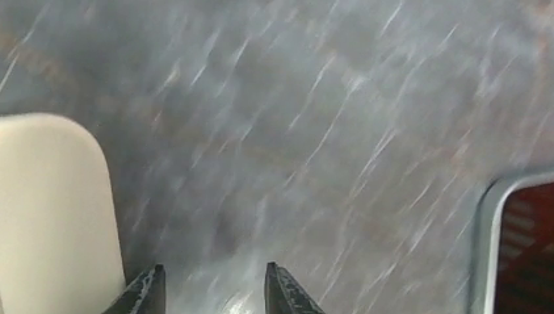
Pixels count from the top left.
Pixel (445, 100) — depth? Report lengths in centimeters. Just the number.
18.9

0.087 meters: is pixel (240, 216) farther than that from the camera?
yes

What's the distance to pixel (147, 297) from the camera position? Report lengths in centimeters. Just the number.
11.4

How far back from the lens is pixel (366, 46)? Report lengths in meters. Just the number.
0.170

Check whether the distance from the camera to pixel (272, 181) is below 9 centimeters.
no

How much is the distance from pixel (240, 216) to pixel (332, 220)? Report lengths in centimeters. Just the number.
3.1

